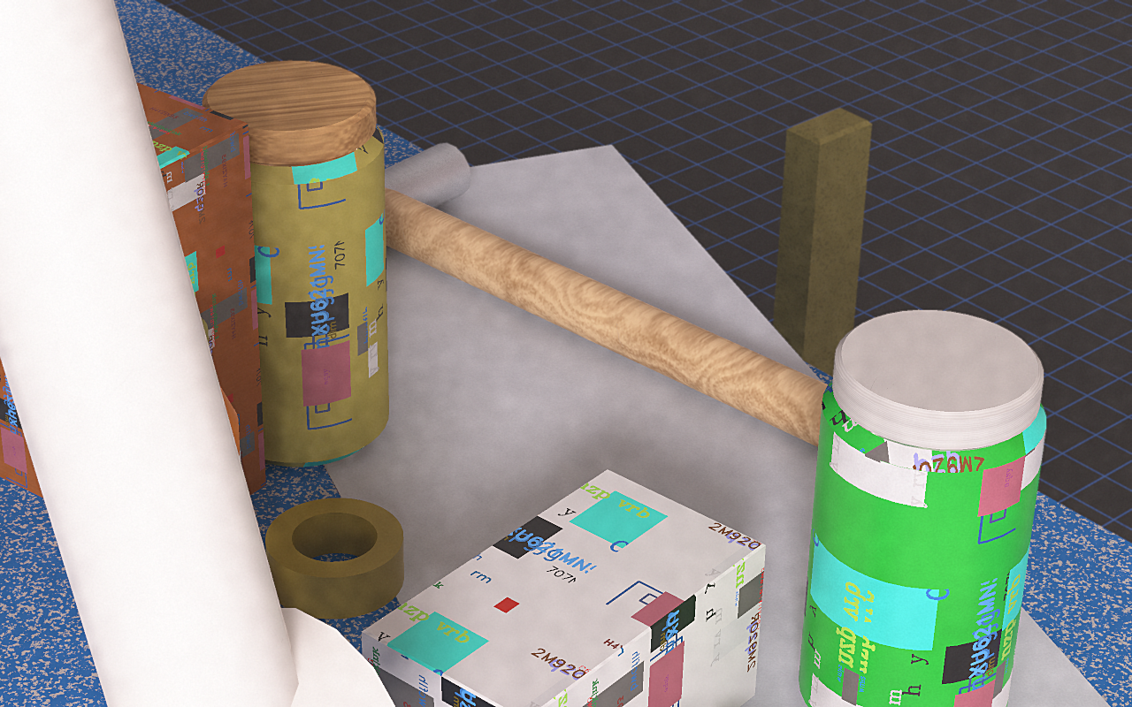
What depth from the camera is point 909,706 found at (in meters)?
0.870

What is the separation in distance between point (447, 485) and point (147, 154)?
44.7cm

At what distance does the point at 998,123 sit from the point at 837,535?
2.603 m

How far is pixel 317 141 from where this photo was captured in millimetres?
959

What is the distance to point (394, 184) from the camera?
1194 millimetres

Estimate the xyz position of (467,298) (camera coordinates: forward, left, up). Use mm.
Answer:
(1154, 44, 25)

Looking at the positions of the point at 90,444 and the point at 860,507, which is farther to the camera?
the point at 860,507

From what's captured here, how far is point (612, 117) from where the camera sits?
337.6cm

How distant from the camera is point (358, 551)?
38.66 inches

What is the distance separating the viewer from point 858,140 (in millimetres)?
2558

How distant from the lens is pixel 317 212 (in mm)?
970

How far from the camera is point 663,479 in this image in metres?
1.032

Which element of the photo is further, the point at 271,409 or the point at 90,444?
the point at 271,409

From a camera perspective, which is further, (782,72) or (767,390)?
(782,72)

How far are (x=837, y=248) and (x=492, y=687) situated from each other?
1.835 meters

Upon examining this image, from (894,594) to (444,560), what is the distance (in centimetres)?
20.5

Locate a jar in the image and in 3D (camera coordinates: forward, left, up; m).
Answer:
[316, 254], at (0.980, 0.095, 0.038)

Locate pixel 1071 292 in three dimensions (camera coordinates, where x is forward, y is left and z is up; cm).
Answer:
(300.3, -59.2, 7.2)
